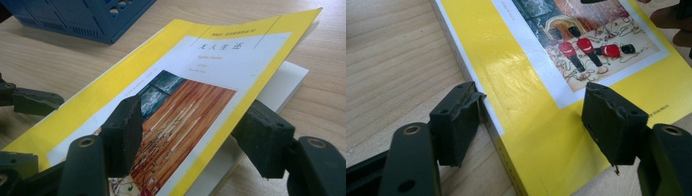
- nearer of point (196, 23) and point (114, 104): Point (114, 104).
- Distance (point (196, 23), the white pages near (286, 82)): 13 cm.
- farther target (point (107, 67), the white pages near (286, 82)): Point (107, 67).
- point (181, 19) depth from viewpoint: 23 cm.
